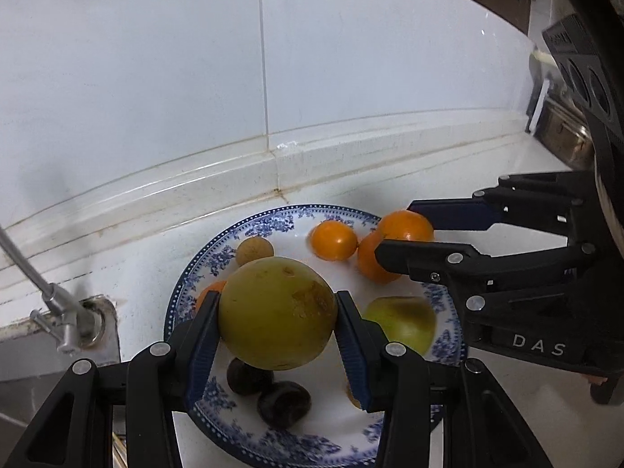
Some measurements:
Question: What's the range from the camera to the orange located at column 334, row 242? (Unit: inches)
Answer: The depth is 8.1 inches.

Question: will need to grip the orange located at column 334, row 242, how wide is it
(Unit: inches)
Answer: roughly 1.5 inches

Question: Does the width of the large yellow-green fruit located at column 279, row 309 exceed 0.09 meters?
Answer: Nope

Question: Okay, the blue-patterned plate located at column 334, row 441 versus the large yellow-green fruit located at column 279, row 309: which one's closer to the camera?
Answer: Closer: the large yellow-green fruit

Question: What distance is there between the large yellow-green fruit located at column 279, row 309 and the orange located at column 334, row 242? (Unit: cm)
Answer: Roughly 12.6 centimeters in a straight line.

